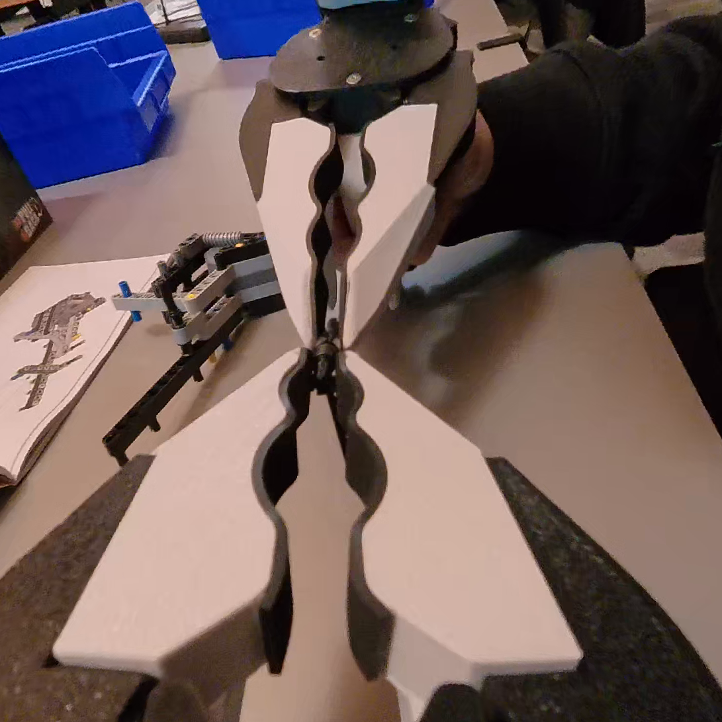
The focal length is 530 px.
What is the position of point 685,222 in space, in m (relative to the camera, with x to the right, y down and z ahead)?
(0.178, -0.073, 0.322)

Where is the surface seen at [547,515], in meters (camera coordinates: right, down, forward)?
(0.029, 0.025, 0.085)

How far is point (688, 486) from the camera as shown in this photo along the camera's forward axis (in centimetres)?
19.9

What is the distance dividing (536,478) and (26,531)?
0.219 metres

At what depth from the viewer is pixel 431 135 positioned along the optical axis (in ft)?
0.657

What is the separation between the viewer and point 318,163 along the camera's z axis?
7.93 inches

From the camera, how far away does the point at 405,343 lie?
27.9 centimetres

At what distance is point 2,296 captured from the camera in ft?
1.242

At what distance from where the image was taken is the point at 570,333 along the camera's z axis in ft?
0.878

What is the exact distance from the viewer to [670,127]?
297 millimetres

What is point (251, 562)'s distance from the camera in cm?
7.3

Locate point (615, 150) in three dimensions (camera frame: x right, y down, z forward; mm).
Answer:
(126, -104, 296)

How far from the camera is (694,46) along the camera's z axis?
0.300m
